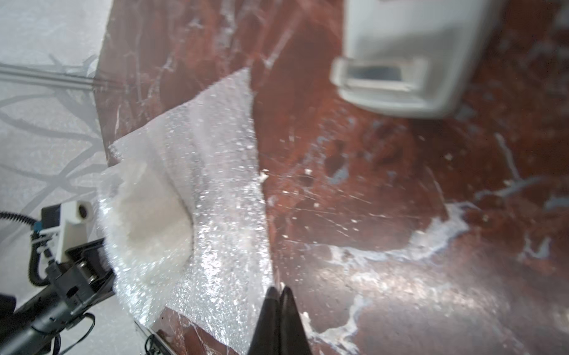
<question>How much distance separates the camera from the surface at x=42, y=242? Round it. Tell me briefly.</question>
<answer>Roughly 28 cm.</answer>
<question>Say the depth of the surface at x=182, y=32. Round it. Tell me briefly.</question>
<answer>Somewhere near 25 cm.</answer>
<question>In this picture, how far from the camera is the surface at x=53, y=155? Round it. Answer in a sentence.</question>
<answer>The depth is 61 cm.</answer>
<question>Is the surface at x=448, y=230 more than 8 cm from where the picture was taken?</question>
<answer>Yes</answer>
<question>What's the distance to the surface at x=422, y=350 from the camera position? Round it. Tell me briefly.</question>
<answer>13 cm from the camera.</answer>
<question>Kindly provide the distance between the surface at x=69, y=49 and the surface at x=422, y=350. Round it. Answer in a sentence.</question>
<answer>The distance is about 89 cm.</answer>
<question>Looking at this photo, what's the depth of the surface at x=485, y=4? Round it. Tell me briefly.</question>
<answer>7 cm from the camera.</answer>
